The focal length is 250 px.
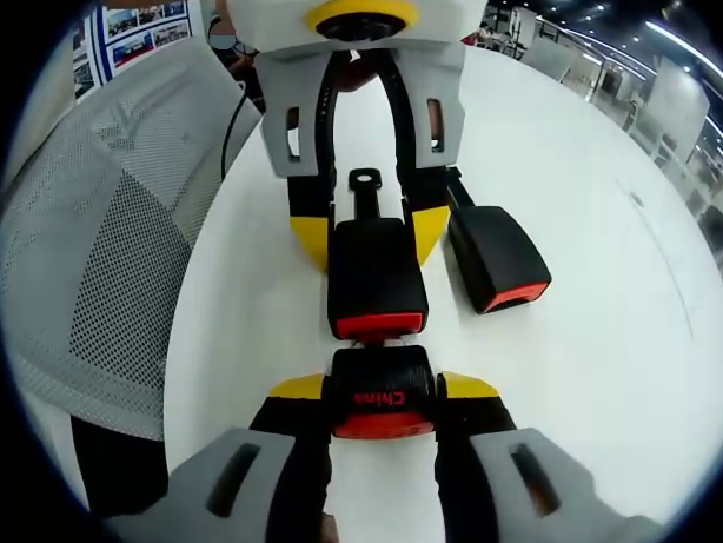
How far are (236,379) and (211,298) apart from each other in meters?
0.064

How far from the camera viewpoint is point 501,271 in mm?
125

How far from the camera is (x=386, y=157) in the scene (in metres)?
0.236

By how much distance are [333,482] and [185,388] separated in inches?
4.36

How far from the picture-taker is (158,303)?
0.596ft

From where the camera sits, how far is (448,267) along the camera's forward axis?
0.164 metres

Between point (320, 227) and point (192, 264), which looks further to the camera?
point (192, 264)

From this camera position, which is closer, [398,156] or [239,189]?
[398,156]

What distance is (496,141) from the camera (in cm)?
26.3

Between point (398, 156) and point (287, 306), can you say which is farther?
point (287, 306)

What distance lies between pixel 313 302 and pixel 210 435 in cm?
11.3

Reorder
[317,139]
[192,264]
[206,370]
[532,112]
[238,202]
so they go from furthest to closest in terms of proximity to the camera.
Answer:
[532,112] → [238,202] → [192,264] → [206,370] → [317,139]

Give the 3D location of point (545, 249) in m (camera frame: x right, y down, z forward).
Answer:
(0.156, -0.019, 0.170)

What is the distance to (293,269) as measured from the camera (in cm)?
16.9

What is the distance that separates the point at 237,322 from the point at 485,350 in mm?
158

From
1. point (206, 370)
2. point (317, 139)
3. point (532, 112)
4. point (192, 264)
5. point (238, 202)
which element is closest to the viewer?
point (317, 139)

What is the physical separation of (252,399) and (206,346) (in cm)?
5.0

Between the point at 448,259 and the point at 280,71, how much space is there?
0.153 metres

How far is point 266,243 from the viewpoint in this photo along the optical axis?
0.183m

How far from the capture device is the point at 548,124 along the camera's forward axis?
32.1 cm

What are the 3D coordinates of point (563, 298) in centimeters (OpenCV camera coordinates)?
(15.4, 2.1, 14.5)

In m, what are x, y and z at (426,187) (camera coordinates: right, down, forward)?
(0.034, -0.044, 0.122)

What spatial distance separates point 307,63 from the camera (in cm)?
7.7
